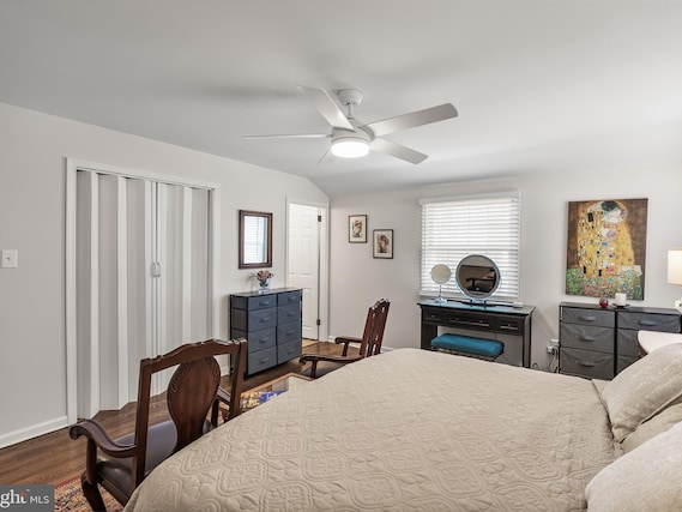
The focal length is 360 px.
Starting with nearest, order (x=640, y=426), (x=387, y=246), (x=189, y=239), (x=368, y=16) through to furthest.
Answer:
1. (x=640, y=426)
2. (x=368, y=16)
3. (x=189, y=239)
4. (x=387, y=246)

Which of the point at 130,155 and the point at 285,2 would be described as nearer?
the point at 285,2

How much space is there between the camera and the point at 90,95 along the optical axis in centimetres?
244

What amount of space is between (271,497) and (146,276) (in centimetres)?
283

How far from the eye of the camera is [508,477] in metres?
1.13

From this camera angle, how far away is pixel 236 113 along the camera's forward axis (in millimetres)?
2699

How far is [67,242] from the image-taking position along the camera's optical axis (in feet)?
9.47

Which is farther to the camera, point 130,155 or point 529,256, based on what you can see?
point 529,256

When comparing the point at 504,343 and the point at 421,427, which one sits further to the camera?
the point at 504,343

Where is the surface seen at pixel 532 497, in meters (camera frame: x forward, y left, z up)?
(1.04, -0.57, -0.71)

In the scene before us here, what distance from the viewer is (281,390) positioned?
8.40ft

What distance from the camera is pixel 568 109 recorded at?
8.07 ft

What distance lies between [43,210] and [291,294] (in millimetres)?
2398

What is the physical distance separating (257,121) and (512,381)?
253 cm

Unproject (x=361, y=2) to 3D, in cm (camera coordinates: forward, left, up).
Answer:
(147, -9, 104)

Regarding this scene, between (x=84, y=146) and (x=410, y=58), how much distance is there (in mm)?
2656

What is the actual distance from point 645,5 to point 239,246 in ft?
12.3

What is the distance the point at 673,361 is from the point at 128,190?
3.87m

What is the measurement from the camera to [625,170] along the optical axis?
11.2ft

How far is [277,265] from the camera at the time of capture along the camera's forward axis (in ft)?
15.3

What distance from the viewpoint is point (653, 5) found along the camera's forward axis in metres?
1.41

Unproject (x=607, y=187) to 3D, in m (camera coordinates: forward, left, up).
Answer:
(3.49, -2.66, 0.68)

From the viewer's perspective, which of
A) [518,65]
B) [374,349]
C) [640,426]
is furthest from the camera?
[374,349]
